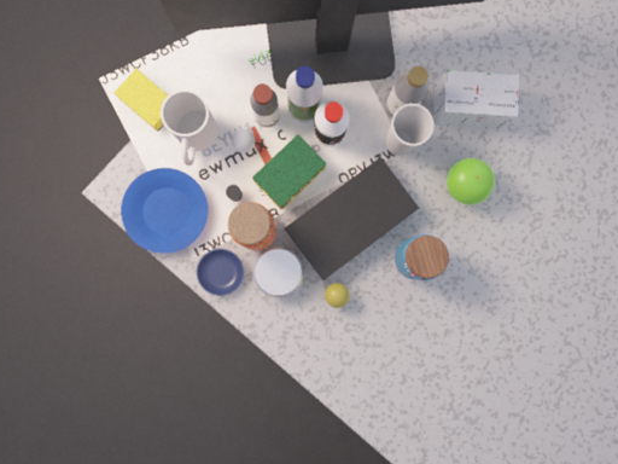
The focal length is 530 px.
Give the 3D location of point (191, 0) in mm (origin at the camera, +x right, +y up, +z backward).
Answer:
(-167, 329, -770)

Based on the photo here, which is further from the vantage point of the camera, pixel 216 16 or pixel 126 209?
pixel 126 209

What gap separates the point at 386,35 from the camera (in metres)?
0.94

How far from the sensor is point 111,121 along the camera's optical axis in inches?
64.73

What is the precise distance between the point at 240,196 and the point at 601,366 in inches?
27.93

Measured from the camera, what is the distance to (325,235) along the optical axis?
2.908 ft

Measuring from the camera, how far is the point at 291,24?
0.94 m

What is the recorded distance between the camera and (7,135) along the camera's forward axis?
163.4 cm

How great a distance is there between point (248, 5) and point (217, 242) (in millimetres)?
380

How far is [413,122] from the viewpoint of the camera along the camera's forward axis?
889 millimetres

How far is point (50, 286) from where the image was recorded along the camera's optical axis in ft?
5.25

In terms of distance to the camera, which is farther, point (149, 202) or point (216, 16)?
point (149, 202)

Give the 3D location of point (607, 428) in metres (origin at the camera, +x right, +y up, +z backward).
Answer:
(0.534, -0.350, -0.905)

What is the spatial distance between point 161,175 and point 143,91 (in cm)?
14.4

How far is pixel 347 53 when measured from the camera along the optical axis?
941 millimetres

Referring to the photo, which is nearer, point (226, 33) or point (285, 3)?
point (285, 3)

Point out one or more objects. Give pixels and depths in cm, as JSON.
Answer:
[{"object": "box", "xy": [351, 218], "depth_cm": 88.9}, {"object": "bottle", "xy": [331, 123], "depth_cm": 83.9}, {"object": "bowl", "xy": [220, 272], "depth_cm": 91.1}, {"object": "can", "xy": [278, 272], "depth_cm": 88.2}]

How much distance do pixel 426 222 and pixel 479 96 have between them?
22.9 cm
